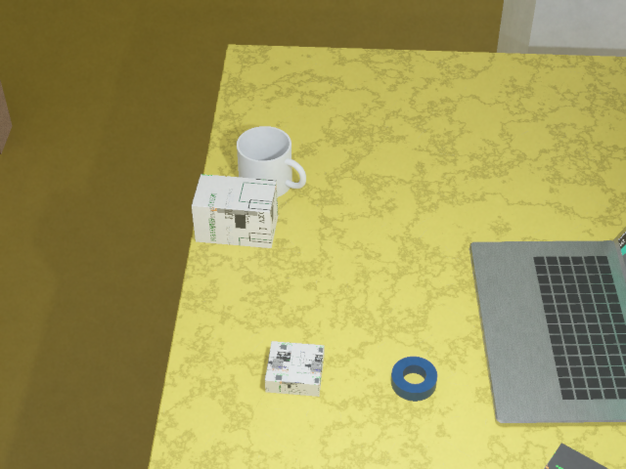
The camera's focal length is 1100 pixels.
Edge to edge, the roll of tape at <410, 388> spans 0.2 feet.
